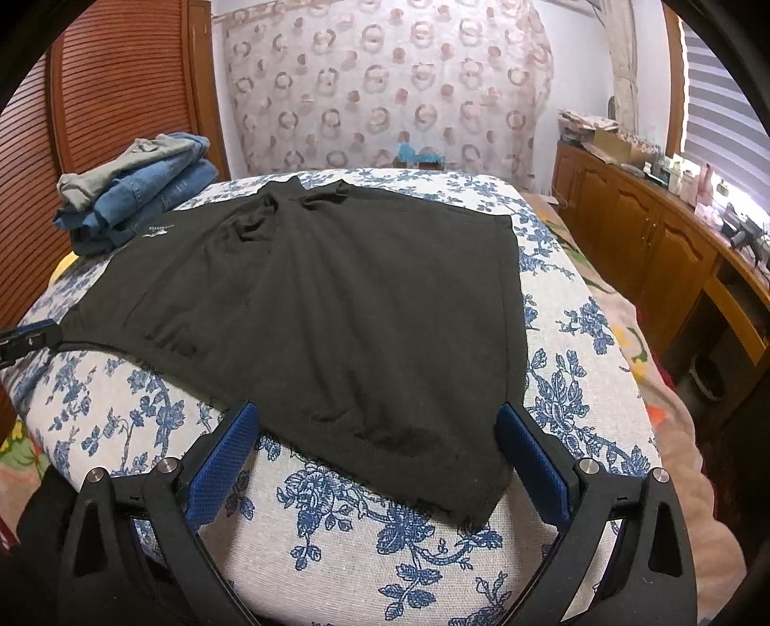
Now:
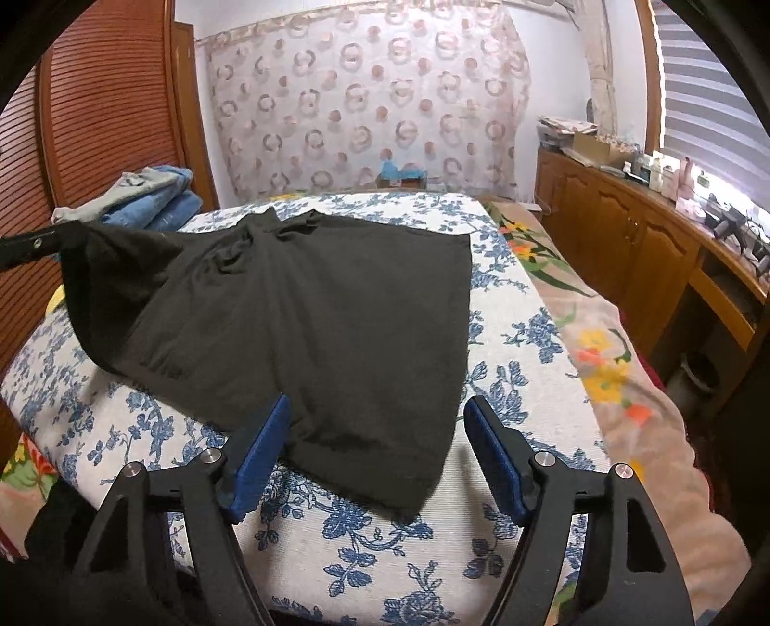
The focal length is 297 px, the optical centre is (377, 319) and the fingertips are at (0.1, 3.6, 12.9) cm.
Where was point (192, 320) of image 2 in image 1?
[210, 292]
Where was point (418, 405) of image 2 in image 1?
[480, 397]
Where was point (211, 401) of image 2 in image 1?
[232, 384]
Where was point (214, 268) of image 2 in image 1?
[234, 235]
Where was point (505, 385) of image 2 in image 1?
[565, 376]
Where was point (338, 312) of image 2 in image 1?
[381, 287]
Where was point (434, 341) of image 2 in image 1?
[489, 325]
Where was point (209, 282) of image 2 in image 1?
[228, 250]
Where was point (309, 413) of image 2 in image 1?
[356, 404]
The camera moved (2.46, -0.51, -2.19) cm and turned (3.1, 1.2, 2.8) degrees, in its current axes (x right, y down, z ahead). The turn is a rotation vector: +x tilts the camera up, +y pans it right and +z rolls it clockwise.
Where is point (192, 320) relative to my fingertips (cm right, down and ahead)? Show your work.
Match in image 1: (210, 292)
Lens distortion: too large to triangulate
Depth ≈ 19.7 cm
Right of the camera ≈ -14.2 cm
Down from the camera ≈ 0.1 cm
Offset = (right, down, depth) − fingertips = (-14.2, 0.1, 19.7) − (0.1, 3.6, 12.9) = (-14.3, -3.5, 6.8) cm
If I closed now, would that point be between the fingertips? no
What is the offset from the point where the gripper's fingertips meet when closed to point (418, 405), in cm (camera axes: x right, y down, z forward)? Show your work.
Match in image 1: (480, 397)
Lens distortion: too large to triangulate
Depth ≈ 14.3 cm
Right of the camera ≈ 2.1 cm
Down from the camera ≈ 4.3 cm
Offset = (right, down, depth) − fingertips = (2.1, 4.3, 14.3) − (0.1, 3.6, 12.9) = (2.0, 0.7, 1.4) cm
If I closed now, would that point be between the fingertips? maybe
